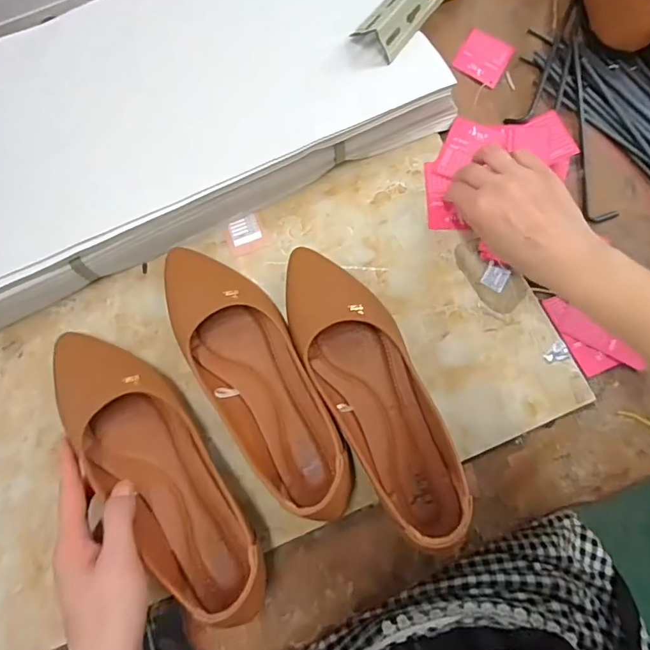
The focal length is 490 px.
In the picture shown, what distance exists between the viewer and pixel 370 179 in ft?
1.575

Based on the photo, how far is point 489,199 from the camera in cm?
38.6

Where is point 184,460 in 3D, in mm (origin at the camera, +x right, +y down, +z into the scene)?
(-121, 108, 431)

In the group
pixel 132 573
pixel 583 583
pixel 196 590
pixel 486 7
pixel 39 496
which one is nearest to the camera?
pixel 132 573

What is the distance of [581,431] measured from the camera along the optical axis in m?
0.448

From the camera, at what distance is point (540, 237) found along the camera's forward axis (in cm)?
37.6

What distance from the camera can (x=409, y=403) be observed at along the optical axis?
43.6 cm

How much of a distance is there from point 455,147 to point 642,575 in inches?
41.03

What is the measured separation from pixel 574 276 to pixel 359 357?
18.5 centimetres

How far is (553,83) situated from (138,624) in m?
0.603

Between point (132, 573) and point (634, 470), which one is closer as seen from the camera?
point (132, 573)

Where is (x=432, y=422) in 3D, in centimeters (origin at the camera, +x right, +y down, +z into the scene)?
(8.8, 7.4, 42.7)

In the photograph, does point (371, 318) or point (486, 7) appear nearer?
point (371, 318)

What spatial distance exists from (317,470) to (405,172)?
0.293 metres

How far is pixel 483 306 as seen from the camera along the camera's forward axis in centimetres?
45.7

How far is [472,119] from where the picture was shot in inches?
19.33

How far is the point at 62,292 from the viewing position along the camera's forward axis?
0.461 metres

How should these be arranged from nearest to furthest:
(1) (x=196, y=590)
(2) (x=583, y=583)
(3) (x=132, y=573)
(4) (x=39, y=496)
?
(3) (x=132, y=573)
(1) (x=196, y=590)
(4) (x=39, y=496)
(2) (x=583, y=583)

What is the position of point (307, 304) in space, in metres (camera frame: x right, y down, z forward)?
(-0.017, -0.023, 0.429)

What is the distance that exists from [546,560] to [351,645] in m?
0.190

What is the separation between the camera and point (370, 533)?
439 millimetres

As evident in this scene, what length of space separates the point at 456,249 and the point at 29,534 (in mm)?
450

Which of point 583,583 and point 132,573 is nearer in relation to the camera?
point 132,573
